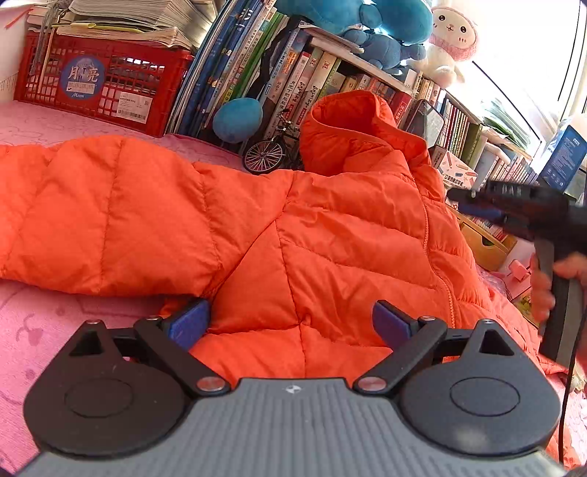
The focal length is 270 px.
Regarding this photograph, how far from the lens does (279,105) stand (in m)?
0.412

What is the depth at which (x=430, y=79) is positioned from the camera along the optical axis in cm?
44.0

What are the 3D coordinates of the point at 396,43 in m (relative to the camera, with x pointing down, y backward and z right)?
(-0.350, -0.373, 0.184)

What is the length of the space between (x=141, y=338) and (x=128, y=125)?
405 mm

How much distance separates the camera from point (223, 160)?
38.7cm

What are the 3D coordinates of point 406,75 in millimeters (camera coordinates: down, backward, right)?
(-319, -433, 222)

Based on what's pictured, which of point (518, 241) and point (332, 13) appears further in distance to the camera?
point (518, 241)

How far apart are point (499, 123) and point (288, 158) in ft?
1.783

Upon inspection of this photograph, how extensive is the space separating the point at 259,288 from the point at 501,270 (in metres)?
0.753

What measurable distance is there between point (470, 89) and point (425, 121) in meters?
0.285

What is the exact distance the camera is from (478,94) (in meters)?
0.535

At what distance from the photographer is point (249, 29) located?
1.033 ft

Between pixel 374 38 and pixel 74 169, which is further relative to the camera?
pixel 374 38

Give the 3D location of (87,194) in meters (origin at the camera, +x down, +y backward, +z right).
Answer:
(-0.025, -0.123, -0.120)

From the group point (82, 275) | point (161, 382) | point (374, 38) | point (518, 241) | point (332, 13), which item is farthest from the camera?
point (518, 241)

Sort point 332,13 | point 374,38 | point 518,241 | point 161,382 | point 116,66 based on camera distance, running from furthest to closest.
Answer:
point 518,241 → point 374,38 → point 332,13 → point 116,66 → point 161,382

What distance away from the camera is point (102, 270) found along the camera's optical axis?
0.111m

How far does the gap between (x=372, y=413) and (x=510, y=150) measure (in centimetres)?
70.8

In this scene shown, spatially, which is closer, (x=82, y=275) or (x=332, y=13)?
(x=82, y=275)

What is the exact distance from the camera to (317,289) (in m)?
0.137

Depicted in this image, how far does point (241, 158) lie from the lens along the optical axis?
1.354 feet

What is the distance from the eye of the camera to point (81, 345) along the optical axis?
64 millimetres

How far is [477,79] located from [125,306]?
883 mm
